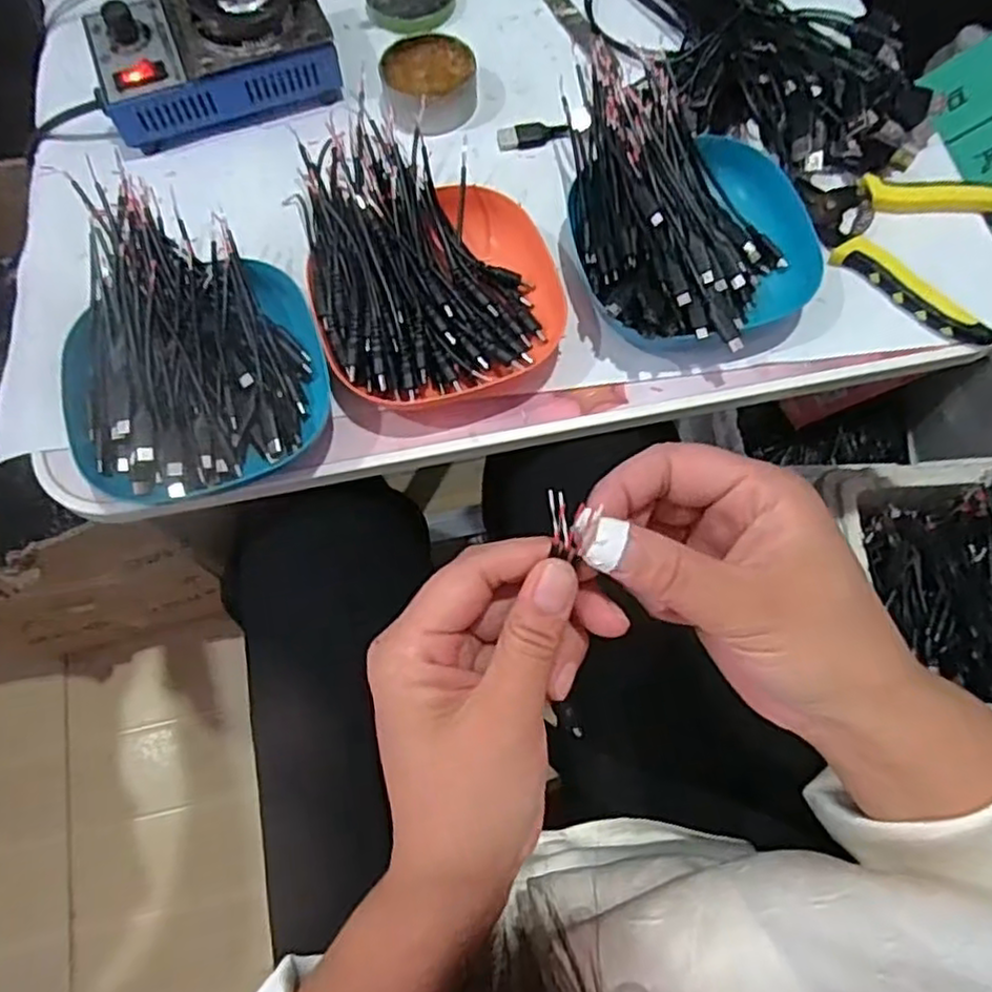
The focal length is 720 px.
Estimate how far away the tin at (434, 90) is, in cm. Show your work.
Endpoints: (430, 33), (430, 136)
Actual size ≈ 7.0 cm
Apparent size = 136 - 33 = 103 px
Depth = focal length · actual size / apparent size = 720 · 7.0 / 103 = 48.9 cm
